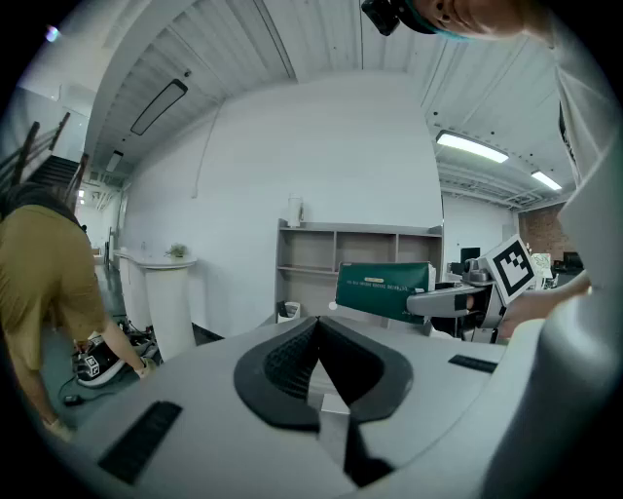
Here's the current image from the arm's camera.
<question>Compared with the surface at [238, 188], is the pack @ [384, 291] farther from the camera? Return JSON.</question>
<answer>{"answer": false}</answer>
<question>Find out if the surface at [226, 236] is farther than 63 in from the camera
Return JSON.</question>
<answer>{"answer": false}</answer>
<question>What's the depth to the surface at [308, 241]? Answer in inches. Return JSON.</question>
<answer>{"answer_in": 34.7}</answer>
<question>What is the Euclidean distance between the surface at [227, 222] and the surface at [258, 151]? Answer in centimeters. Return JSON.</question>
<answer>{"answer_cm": 60.1}</answer>
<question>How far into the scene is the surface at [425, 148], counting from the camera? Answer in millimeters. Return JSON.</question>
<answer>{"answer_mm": 732}</answer>
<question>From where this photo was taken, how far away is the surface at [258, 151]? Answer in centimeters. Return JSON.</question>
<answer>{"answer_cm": 98.1}</answer>
